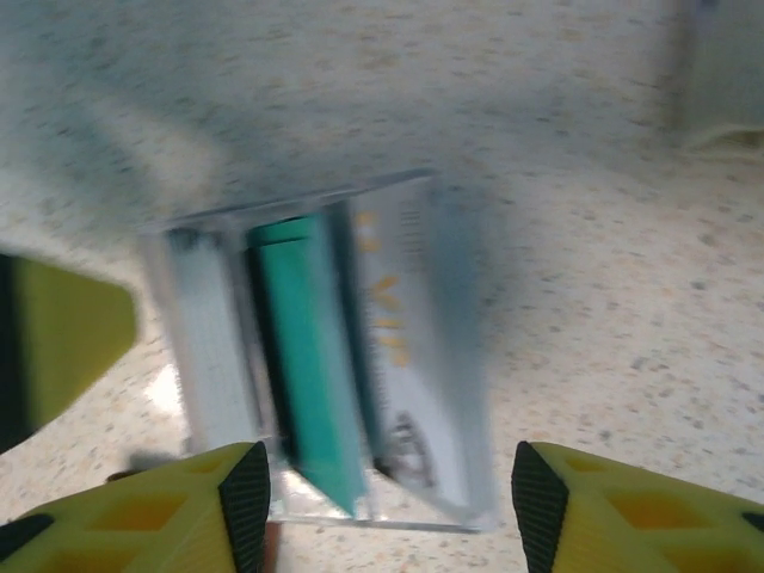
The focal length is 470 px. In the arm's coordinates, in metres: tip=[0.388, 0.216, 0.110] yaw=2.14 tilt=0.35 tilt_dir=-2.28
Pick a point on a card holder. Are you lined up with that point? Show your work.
Card holder: at (316, 309)
Spot straight below the gripper: (404, 397)
Offset right in the image ≈ -0.026 m
Offset up in the image ≈ 0.025 m
Image right, in the arm's axes = (cos(yaw), sin(yaw)) = (cos(2.14), sin(2.14)) = (-0.539, 0.842)
Image up, in the arm's axes = (-sin(yaw), cos(yaw)) = (-0.842, -0.539)
Move = offset right × image right + offset up × image up = -0.026 × (-0.539, 0.842) + 0.025 × (-0.842, -0.539) = (-0.007, -0.035) m
New position = tip + move = (0.388, 0.216) + (-0.007, -0.035) = (0.381, 0.181) m
Length of the move = √((-0.007)² + (-0.035)²) = 0.036 m
Lined up (within 0.02 m)? 0.036 ≥ 0.02, so no
